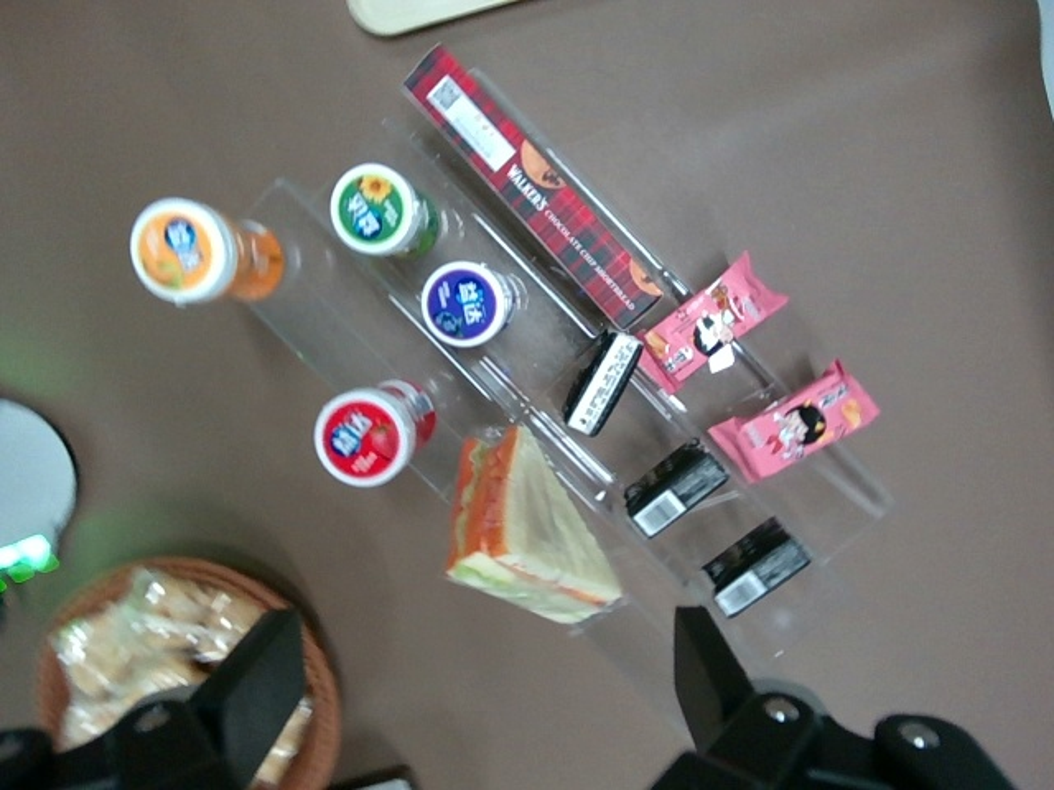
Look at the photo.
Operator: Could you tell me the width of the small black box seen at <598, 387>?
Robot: 3.0 cm
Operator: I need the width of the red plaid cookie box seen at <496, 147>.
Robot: 4.0 cm
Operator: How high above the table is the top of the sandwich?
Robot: 25.9 cm
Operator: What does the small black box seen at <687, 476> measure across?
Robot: 3.9 cm
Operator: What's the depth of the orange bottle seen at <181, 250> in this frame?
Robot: 34.8 cm
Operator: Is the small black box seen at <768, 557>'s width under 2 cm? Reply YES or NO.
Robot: NO
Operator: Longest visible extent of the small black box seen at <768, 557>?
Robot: 6.8 cm
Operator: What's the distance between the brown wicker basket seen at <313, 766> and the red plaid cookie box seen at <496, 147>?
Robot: 57.2 cm
